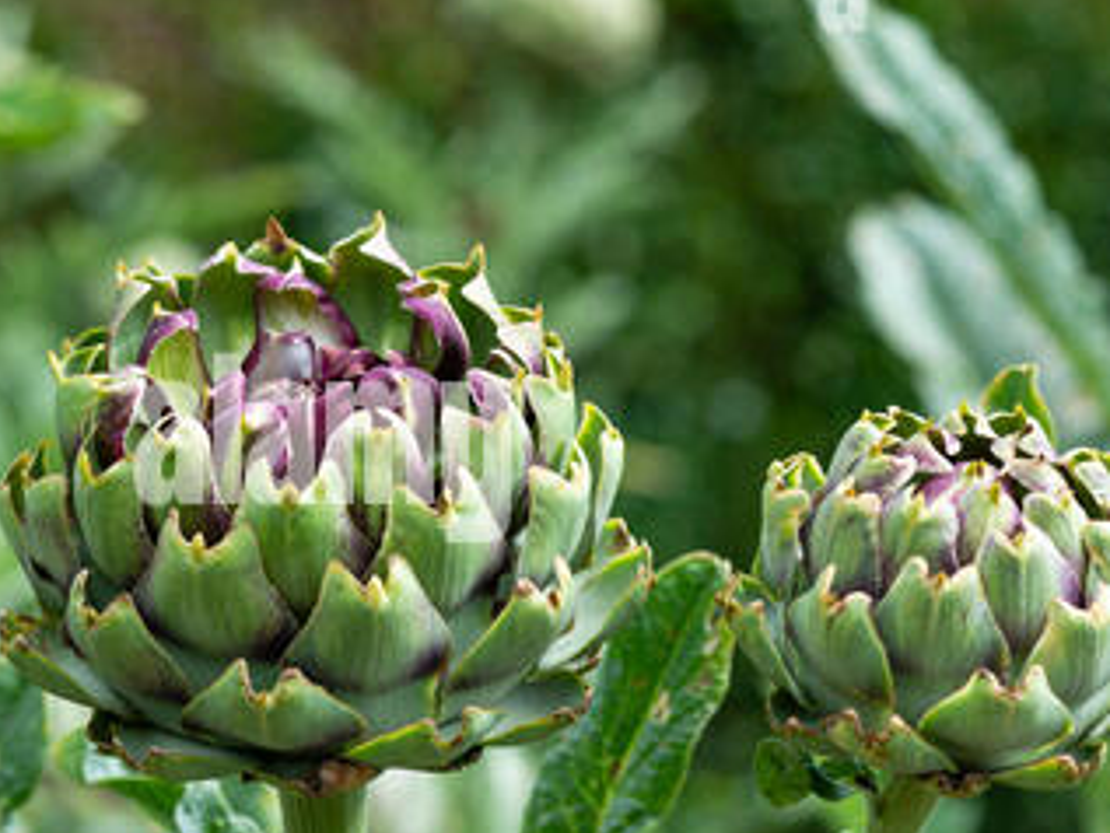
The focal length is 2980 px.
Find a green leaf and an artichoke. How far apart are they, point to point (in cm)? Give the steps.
Green leaf: pixel (614, 764), depth ~ 56.5 cm
Artichoke: pixel (316, 519), depth ~ 46.4 cm
Gap in the image plane ~ 7.4 cm
Depth gap = 56.5 - 46.4 = 10.1 cm
Distance = sqrt(gap in the image plane**2 + depth gap**2) = sqrt(7.4**2 + 10.1**2) = 12.5 cm
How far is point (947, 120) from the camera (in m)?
0.703
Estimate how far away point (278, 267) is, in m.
0.514
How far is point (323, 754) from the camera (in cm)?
48.0
